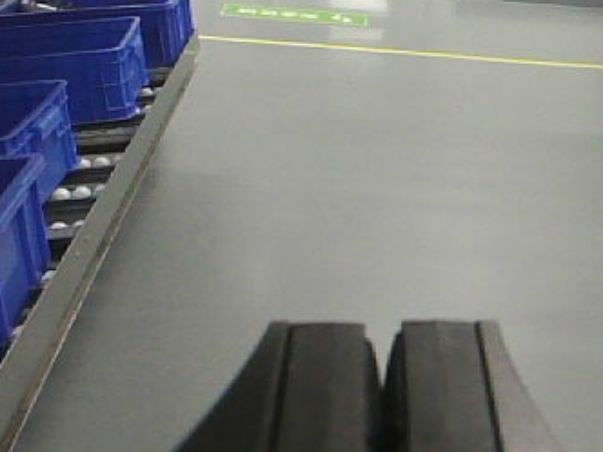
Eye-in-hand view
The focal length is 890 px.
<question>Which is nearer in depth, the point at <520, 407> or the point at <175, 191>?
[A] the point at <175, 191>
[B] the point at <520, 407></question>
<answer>B</answer>
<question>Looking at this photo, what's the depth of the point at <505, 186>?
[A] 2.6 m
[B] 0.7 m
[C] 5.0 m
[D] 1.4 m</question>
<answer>A</answer>
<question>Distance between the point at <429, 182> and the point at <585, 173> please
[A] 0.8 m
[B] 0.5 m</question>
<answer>B</answer>
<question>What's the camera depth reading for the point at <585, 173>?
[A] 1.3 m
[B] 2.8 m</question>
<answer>B</answer>
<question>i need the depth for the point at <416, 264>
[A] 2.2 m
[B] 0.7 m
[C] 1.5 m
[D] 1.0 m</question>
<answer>A</answer>
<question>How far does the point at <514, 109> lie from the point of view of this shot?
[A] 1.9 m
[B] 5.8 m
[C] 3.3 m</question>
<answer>C</answer>
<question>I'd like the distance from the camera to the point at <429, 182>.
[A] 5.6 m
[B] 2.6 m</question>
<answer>B</answer>
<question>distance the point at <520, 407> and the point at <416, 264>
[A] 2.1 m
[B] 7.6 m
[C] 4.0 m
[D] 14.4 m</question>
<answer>A</answer>
